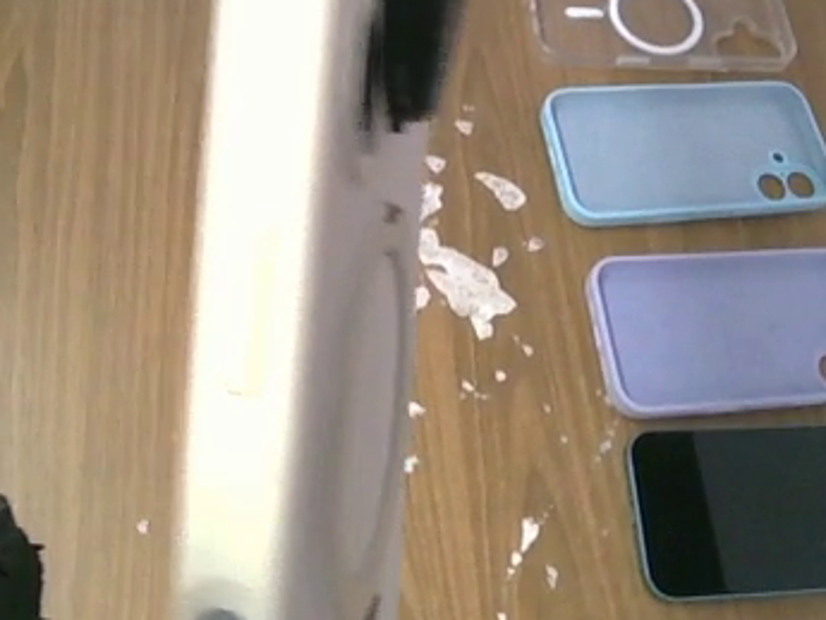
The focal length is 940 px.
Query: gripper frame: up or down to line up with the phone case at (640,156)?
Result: Down.
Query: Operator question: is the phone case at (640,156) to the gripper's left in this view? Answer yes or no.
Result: No.
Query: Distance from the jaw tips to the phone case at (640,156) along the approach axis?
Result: 37.0 cm.
